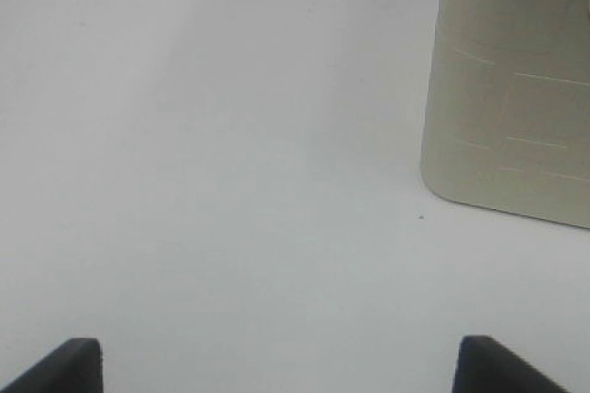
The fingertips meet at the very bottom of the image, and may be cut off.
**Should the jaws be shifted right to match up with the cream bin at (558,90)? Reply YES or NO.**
YES

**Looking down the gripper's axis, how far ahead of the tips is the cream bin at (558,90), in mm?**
254

